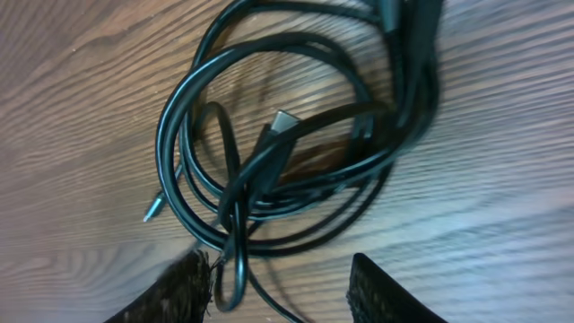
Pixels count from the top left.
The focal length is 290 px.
(1) Looking at this photo, is pixel x=409, y=280 farther from the camera than pixel x=392, y=159?
Solution: Yes
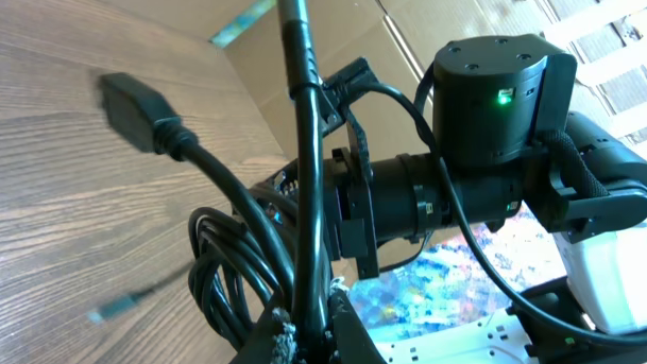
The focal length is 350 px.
(2) Looking at this photo, is pixel x=47, y=274 farther from the camera than pixel x=44, y=98?
Solution: No
